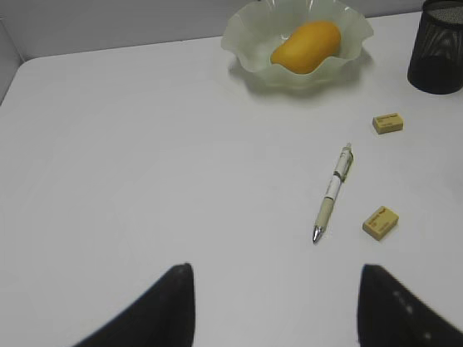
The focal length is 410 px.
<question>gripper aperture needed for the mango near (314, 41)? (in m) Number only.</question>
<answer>0.057</answer>
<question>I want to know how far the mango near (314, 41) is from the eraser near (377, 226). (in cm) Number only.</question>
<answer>28.4</answer>
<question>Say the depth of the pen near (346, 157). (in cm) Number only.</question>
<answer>46.1</answer>
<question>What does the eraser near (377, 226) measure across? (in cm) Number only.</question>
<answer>2.1</answer>
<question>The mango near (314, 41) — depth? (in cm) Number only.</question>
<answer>54.9</answer>
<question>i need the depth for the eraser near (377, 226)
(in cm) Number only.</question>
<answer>39.1</answer>
